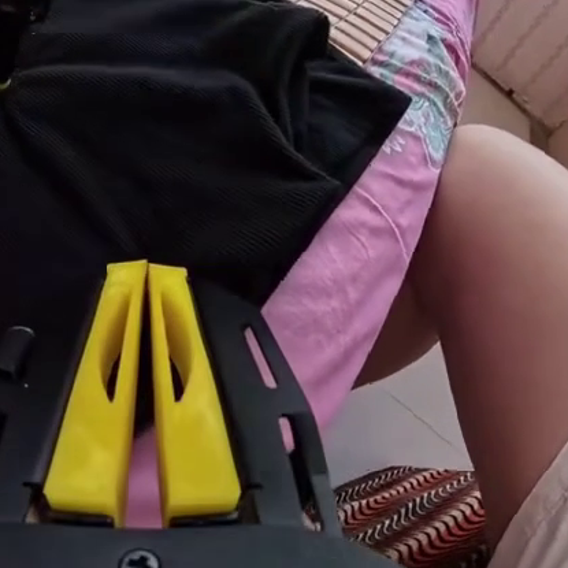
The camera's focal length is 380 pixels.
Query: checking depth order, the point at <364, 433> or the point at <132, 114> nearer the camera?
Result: the point at <132, 114>
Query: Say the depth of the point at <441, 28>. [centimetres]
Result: 35.5 cm
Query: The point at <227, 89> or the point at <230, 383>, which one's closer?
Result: the point at <230, 383>
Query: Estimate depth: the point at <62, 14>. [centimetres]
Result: 16.4 cm
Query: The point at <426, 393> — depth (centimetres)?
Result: 79.3 cm
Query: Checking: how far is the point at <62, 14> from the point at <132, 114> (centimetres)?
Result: 9.2 cm
